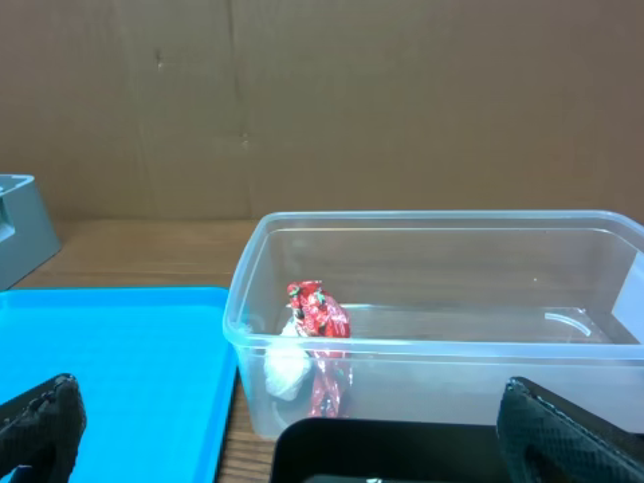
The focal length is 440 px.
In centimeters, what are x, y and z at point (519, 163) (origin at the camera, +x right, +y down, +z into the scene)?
(25.4, -10.2, 58.1)

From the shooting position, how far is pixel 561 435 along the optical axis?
78mm

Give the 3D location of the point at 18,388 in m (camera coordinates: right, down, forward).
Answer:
(-0.248, 0.120, 0.335)

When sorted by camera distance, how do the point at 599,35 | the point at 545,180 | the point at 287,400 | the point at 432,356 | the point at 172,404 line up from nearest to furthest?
the point at 432,356, the point at 287,400, the point at 172,404, the point at 599,35, the point at 545,180

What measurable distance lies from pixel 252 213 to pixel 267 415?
392mm

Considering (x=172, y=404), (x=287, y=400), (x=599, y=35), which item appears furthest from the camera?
(x=599, y=35)

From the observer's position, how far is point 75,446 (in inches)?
3.56

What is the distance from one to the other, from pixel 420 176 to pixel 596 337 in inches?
11.26

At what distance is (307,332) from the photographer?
34.7cm

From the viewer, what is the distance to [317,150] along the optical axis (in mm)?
588

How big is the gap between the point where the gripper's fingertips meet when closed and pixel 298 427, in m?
0.178

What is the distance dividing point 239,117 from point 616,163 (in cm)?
48.5

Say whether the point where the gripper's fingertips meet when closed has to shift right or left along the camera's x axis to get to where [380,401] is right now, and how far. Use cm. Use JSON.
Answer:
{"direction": "right", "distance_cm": 4.2}

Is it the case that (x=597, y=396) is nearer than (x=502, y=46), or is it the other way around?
(x=597, y=396)

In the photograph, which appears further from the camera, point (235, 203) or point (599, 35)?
point (235, 203)

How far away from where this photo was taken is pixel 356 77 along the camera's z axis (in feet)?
1.771

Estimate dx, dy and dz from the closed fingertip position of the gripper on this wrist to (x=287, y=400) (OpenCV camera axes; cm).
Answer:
(-1.4, 6.5, 17.8)

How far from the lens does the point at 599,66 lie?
1.711ft

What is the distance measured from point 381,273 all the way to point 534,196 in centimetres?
30.4

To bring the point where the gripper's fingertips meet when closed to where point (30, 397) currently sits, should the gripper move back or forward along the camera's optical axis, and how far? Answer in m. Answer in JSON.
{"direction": "back", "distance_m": 0.019}

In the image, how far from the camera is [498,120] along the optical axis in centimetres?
55.6

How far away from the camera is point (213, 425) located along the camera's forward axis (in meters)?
0.305

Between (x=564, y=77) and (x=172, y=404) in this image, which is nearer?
(x=172, y=404)

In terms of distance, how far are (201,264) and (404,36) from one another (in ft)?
1.188

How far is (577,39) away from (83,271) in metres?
0.638

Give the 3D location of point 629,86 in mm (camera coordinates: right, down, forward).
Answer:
(357, -181, 531)

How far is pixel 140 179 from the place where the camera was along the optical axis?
2.041ft
